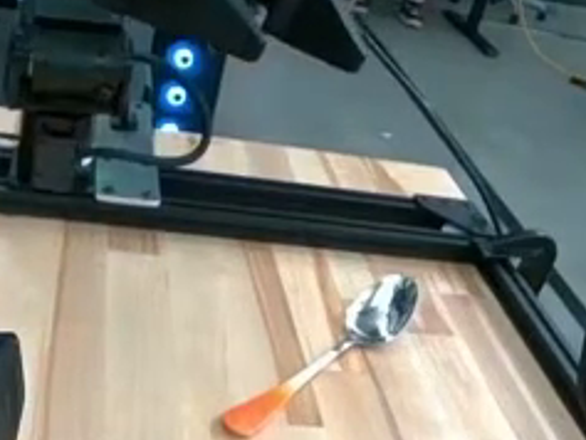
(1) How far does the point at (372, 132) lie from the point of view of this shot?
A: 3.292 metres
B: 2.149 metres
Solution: A
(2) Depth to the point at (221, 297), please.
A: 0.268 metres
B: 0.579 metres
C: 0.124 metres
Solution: B
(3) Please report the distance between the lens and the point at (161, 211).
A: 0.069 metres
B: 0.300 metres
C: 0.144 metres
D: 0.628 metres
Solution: D
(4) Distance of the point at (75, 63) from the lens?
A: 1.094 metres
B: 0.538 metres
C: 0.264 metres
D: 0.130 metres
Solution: B
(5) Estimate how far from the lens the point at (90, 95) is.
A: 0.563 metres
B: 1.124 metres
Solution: A
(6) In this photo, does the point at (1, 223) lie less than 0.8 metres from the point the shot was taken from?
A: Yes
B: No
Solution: A
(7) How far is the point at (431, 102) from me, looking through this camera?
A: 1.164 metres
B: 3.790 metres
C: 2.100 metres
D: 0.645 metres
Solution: B
